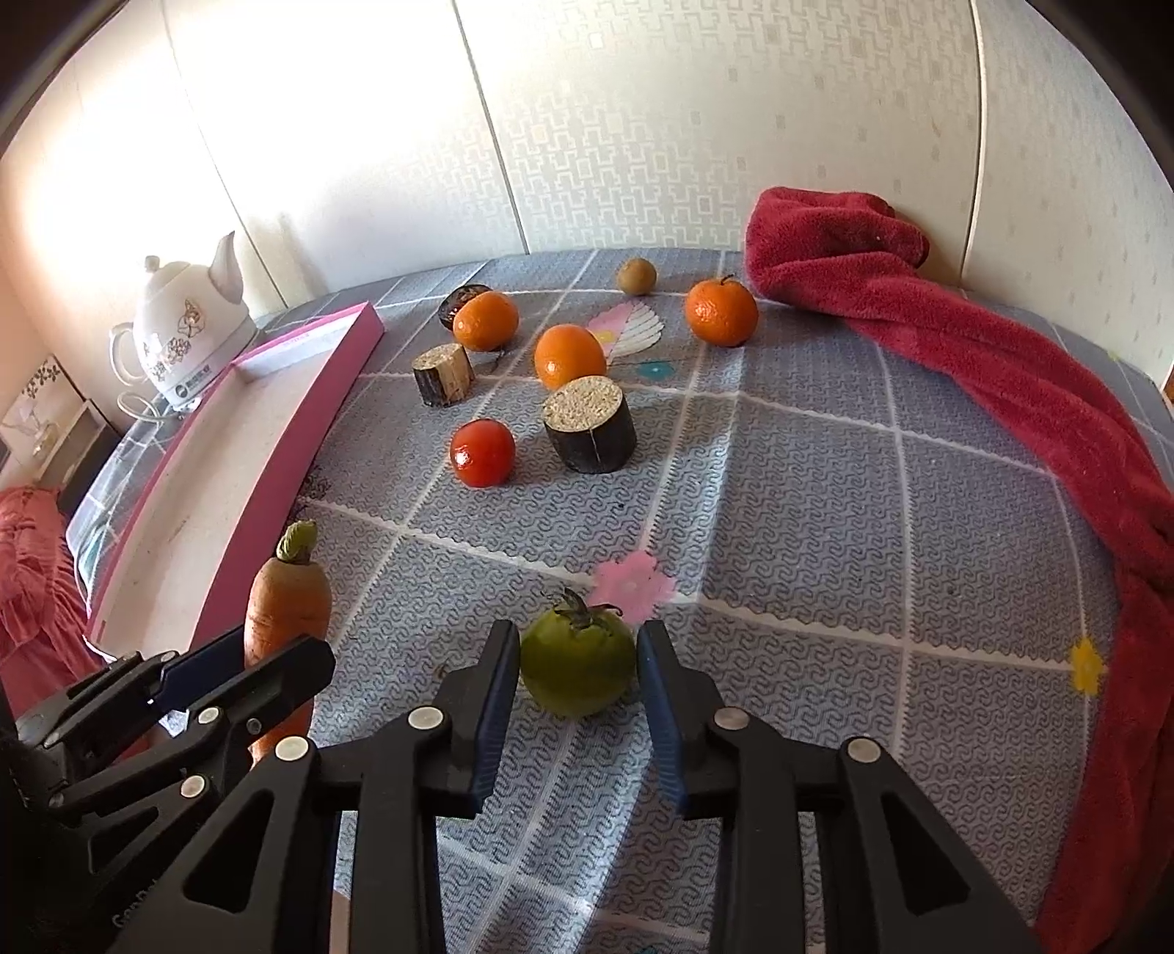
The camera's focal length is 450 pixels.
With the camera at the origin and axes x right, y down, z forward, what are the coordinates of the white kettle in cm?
-39.0, -20.2, 34.2
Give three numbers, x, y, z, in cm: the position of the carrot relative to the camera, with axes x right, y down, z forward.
-8.9, 2.4, 12.0
